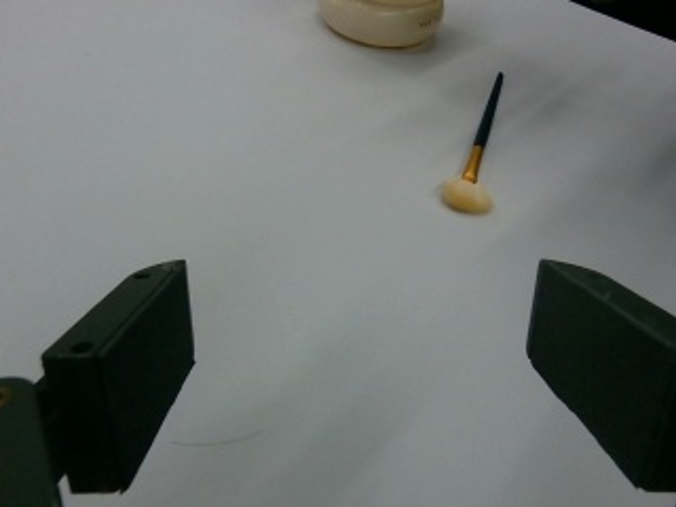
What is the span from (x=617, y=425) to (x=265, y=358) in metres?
0.133

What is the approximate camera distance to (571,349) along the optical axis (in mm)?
90

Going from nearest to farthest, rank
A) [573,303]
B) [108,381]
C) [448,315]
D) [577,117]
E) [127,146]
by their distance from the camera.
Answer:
[108,381] → [573,303] → [448,315] → [127,146] → [577,117]

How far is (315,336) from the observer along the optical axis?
0.196 m

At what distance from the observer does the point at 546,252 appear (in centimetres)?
24.8

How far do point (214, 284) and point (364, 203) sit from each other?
94 mm

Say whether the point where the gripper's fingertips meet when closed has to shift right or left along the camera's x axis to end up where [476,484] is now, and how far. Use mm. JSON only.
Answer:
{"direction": "right", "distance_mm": 44}

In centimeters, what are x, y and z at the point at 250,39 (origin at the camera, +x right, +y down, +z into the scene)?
(-6.7, -16.5, 34.9)

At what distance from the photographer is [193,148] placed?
260mm

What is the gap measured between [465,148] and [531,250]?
8.5cm

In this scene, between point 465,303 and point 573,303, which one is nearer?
point 573,303

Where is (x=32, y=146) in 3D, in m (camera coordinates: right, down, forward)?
(-0.165, -0.058, 0.242)

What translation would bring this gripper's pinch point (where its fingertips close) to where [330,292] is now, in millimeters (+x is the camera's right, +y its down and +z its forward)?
(-10, 10, 98)

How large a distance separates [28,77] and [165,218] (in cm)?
15.5

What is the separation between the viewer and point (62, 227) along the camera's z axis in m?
0.211

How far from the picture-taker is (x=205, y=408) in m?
0.169

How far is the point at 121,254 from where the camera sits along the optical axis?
207 mm

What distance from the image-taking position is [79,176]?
0.233m

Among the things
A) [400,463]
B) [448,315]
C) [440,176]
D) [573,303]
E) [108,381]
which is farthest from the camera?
[440,176]

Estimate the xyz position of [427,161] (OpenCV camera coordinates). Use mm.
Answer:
(55, -56, 284)

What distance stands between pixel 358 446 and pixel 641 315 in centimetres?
11.8

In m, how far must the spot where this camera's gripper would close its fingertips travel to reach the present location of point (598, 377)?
0.053

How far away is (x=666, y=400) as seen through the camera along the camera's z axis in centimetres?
6.9

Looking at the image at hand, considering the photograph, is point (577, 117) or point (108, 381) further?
point (577, 117)

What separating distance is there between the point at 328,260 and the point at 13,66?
0.245m

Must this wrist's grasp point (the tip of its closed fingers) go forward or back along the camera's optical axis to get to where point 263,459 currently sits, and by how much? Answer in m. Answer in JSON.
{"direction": "forward", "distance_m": 0.047}

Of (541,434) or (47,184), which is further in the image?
(47,184)
